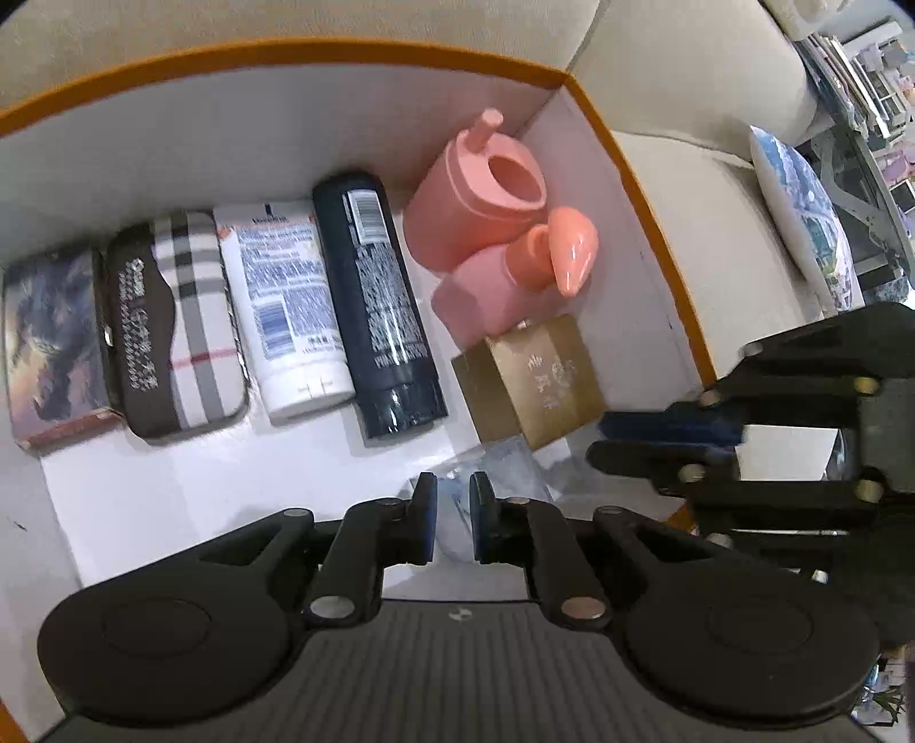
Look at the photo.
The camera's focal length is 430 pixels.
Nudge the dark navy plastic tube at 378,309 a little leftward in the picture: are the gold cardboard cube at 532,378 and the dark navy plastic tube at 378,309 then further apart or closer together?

further apart

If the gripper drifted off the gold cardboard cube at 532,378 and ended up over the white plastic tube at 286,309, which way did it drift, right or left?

left

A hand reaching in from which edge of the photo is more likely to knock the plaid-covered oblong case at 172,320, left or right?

left

